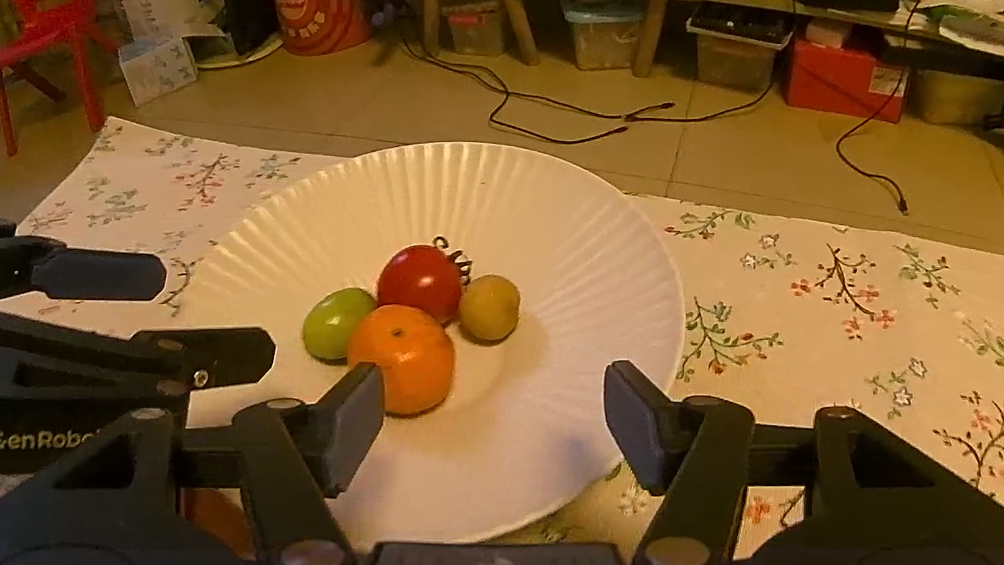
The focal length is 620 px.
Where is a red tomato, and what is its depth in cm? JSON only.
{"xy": [422, 279], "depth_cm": 25.5}
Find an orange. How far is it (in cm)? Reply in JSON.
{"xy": [413, 350], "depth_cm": 22.3}
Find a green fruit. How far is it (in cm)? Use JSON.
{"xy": [330, 324], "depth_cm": 24.7}
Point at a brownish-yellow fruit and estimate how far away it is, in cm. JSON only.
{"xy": [491, 302], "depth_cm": 25.0}
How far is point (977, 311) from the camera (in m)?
0.232
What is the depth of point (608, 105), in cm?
104.7
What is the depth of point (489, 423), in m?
0.226
